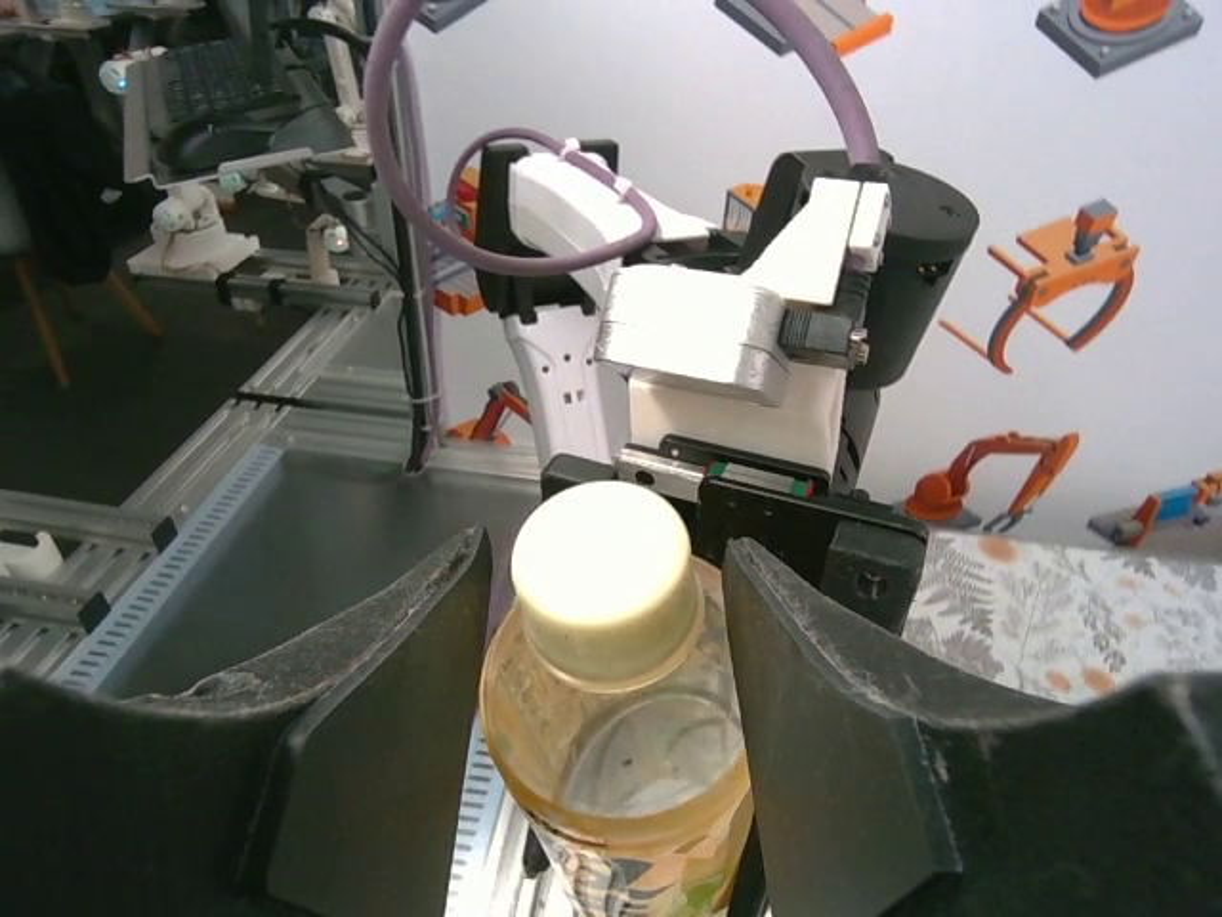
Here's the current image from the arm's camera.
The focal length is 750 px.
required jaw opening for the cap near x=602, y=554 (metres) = 0.031
